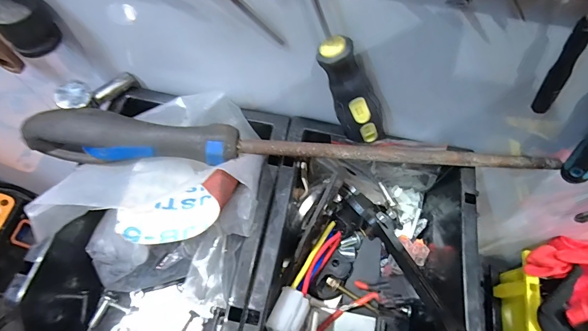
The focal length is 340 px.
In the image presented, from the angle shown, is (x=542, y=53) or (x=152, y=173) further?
(x=152, y=173)

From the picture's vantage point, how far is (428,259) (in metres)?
0.232

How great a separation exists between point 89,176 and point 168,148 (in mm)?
48

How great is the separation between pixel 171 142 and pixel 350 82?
10.4cm

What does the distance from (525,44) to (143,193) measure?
0.199m

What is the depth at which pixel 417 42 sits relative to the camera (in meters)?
0.164

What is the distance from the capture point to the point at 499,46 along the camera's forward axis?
0.494 ft

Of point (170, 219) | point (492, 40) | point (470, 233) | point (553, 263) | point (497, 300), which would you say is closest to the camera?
point (492, 40)

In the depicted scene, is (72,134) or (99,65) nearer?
(72,134)

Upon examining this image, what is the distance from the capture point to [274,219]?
0.649ft

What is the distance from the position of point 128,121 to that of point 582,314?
0.397 metres

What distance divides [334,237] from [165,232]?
0.397 ft

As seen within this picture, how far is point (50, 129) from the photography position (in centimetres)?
18.2

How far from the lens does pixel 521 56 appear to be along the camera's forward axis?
15.5cm

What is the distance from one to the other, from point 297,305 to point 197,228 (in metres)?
0.078

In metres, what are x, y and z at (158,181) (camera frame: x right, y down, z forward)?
(-0.079, 0.009, 0.197)

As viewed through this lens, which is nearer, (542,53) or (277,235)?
(542,53)

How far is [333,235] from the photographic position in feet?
0.791

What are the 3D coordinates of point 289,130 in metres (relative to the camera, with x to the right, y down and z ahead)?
(-0.003, -0.023, 0.224)

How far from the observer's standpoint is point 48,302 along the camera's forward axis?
240 millimetres

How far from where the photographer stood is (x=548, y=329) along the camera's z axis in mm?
313

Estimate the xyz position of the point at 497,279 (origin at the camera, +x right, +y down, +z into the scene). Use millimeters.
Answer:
(236, 132, 391)

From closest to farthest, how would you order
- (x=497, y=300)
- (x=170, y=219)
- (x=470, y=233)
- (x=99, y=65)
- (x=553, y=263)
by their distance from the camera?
(x=170, y=219) → (x=470, y=233) → (x=99, y=65) → (x=553, y=263) → (x=497, y=300)
